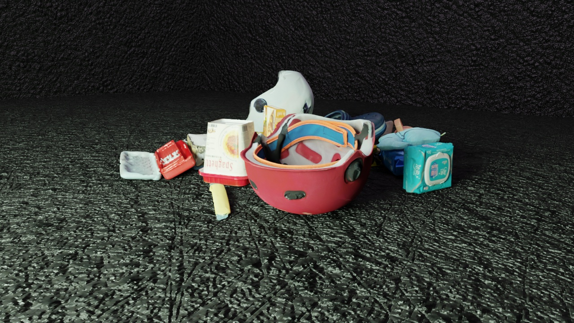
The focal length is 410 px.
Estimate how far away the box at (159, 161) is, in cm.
92.3
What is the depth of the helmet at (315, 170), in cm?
68.8
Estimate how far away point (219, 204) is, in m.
0.711
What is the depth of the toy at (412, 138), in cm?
98.8
